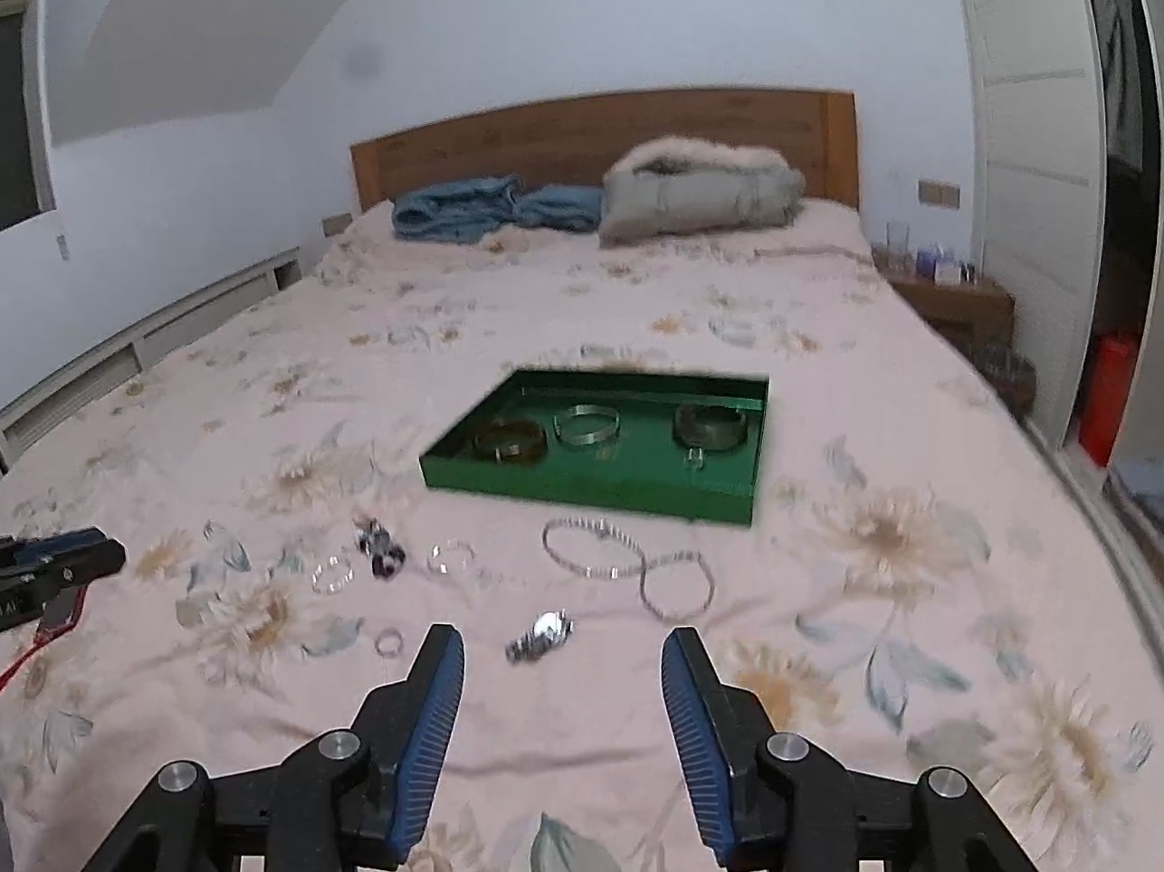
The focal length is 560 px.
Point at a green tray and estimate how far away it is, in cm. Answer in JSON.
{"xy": [622, 483], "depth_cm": 43.9}
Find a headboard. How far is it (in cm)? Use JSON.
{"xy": [561, 140], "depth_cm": 164.9}
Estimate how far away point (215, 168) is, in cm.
165.9
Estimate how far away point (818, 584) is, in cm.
35.1
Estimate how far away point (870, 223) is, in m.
1.540
